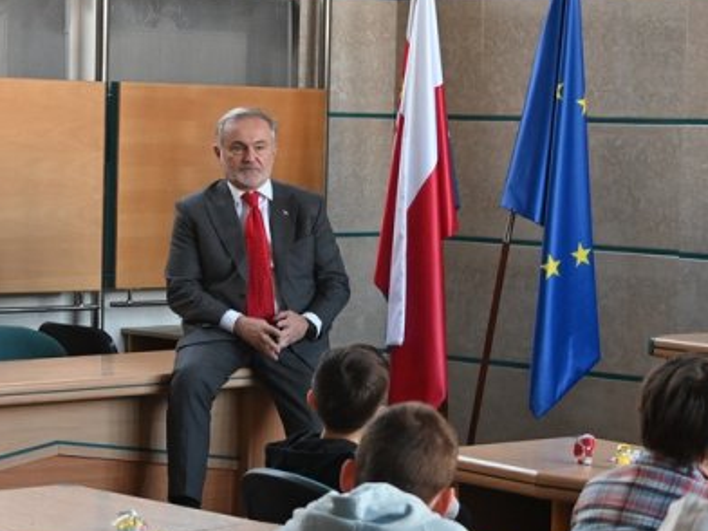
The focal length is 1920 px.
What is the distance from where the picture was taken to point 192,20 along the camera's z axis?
304 inches

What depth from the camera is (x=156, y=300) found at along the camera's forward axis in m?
7.54

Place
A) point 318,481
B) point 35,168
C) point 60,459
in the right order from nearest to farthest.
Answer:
point 318,481, point 60,459, point 35,168

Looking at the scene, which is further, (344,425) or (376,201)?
(376,201)

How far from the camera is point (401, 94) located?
7.36 meters

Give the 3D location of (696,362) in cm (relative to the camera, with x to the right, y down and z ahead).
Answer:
(58, 16, 326)

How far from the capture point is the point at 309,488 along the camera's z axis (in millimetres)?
3851

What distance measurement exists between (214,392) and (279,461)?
176 cm

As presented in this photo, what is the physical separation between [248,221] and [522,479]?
84.6 inches

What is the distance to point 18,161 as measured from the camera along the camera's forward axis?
6944 millimetres

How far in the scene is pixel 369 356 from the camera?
13.3 ft

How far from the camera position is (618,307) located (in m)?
7.51

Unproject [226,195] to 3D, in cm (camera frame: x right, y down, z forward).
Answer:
(-42, -23, 630)

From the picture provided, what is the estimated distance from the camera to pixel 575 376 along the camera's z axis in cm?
704

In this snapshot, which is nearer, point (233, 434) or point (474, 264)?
point (233, 434)

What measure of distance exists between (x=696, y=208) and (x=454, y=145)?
49.8 inches

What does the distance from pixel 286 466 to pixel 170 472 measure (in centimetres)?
182

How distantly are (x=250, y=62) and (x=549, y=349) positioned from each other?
73.3 inches

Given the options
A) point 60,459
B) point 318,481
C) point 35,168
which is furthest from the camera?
point 35,168

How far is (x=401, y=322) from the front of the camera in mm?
6987

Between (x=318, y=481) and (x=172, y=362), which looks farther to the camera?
(x=172, y=362)

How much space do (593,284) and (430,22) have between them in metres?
1.16

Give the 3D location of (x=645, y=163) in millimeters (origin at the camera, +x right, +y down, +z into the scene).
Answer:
(1122, -392, 7402)
